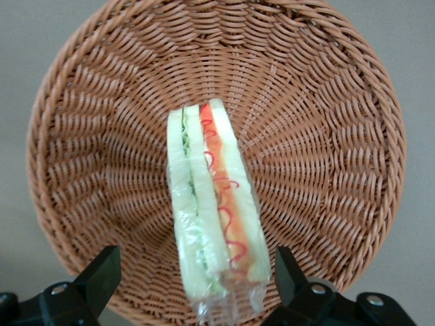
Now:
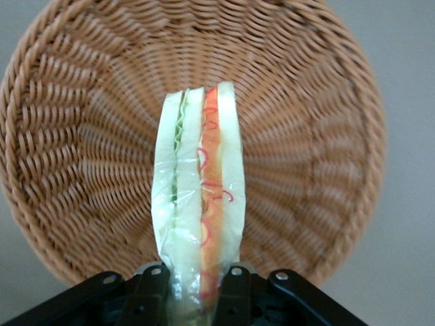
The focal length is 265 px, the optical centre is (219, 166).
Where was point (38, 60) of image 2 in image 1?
[74, 71]
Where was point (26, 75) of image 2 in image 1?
[63, 84]
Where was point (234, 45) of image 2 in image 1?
[257, 59]
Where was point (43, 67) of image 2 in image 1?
[77, 77]
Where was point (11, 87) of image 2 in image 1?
[47, 95]
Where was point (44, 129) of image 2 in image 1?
[73, 137]
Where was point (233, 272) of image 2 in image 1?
on the gripper
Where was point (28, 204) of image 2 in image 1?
[55, 210]
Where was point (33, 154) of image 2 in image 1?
[62, 161]
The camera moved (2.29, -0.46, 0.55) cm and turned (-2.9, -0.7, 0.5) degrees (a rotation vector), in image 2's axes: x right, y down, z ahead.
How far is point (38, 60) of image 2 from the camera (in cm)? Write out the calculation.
In image 1: (74, 71)
Lens distortion: small
Without the rotation = (74, 71) rotated by (2.9, 0.7, -0.5) degrees = (75, 58)
Disparity in x = 75 - 38 = 37 px
Pixels from centre = 75 - 219 = -144 px
Depth = (focal length × move right - pixels from centre × move ahead) / disparity = (265 × 2.29 - (-144) × 0.55) / 37 = (606.85 - (-79.2)) / 37 = 686.05 / 37 = 18.5 cm
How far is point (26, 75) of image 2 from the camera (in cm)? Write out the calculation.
In image 1: (63, 84)
Lens distortion: small
Without the rotation = (63, 84) rotated by (2.9, 0.7, -0.5) degrees = (64, 71)
Disparity in x = 64 - 26 = 38 px
Pixels from centre = 64 - 219 = -155 px
Depth = (focal length × move right - pixels from centre × move ahead) / disparity = (265 × 2.29 - (-155) × 0.55) / 38 = (606.85 - (-85.25)) / 38 = 692.1 / 38 = 18.2 cm
